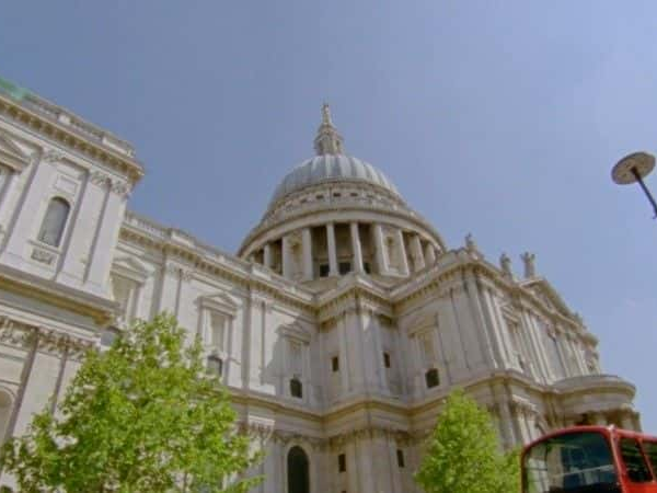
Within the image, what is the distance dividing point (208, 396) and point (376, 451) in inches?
548

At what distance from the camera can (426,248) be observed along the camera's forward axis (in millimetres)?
48435

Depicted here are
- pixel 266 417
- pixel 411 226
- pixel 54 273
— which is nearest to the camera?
pixel 54 273

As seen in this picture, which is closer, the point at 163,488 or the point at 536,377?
the point at 163,488

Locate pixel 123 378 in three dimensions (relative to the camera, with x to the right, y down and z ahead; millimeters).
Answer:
(-5515, 3555, 12774)

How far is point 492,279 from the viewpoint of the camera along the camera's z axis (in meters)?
29.2

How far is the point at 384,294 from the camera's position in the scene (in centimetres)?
3199

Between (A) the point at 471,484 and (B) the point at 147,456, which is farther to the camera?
(A) the point at 471,484

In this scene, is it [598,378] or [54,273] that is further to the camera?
[598,378]

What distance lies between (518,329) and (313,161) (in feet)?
114

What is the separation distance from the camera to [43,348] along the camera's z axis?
50.9 ft

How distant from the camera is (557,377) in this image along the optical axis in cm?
3071

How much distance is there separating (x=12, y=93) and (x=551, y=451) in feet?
76.2

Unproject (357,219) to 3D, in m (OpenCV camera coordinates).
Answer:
(2.81, -2.55, 44.77)

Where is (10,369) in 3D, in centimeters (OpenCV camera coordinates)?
(-990, 384, 1485)

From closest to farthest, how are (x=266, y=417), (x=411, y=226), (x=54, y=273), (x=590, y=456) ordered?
(x=590, y=456)
(x=54, y=273)
(x=266, y=417)
(x=411, y=226)

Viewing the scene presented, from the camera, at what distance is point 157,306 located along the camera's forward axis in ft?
77.8

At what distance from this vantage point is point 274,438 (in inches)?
975

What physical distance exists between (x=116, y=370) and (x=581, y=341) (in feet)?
120

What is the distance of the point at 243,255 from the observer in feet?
168

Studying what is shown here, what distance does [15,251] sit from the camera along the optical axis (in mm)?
16575

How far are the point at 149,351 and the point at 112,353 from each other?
0.98m

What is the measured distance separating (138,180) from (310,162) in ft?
122
